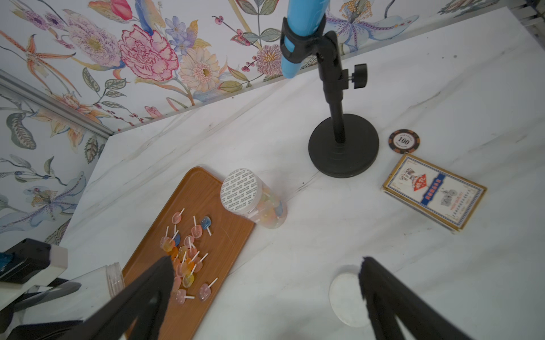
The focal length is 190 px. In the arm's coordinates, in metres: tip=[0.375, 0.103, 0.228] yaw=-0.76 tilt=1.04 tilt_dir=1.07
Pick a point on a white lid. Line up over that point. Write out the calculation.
White lid: pixel (345, 297)
Spot straight below the gripper: (328, 278)
Error right in the picture ≈ 0.019 m
Error up in the picture ≈ -0.020 m
Picture right, in the arm's axes = (cos(yaw), sin(yaw)) = (cos(-0.76), sin(-0.76)) = (0.725, -0.689)
Picture up, in the arm's axes = (-sin(yaw), cos(yaw)) = (0.689, 0.725)
Move = error right × picture right + error up × picture up = 0.019 × (0.725, -0.689) + (-0.020) × (0.689, 0.725) = (0.000, -0.028) m
New position = tip + move = (0.375, 0.103) + (0.000, -0.028) = (0.375, 0.075) m
Length of the move = √(0.000² + (-0.028)²) = 0.028 m
Lined up before moving (within 0.02 m)? 0.028 ≥ 0.02, so no
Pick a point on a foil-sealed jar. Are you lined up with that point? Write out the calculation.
Foil-sealed jar: pixel (239, 191)
Spot straight below the gripper: (328, 278)
Error right in the picture ≈ -0.077 m
Error up in the picture ≈ 0.085 m
Picture right, in the arm's axes = (cos(yaw), sin(yaw)) = (cos(-0.76), sin(-0.76)) = (0.725, -0.689)
Picture up, in the arm's axes = (-sin(yaw), cos(yaw)) = (0.689, 0.725)
Move = error right × picture right + error up × picture up = -0.077 × (0.725, -0.689) + 0.085 × (0.689, 0.725) = (0.003, 0.115) m
New position = tip + move = (0.375, 0.103) + (0.003, 0.115) = (0.378, 0.218) m
Length of the move = √(0.003² + 0.115²) = 0.115 m
Lined up (within 0.02 m)? 0.115 ≥ 0.02, so no
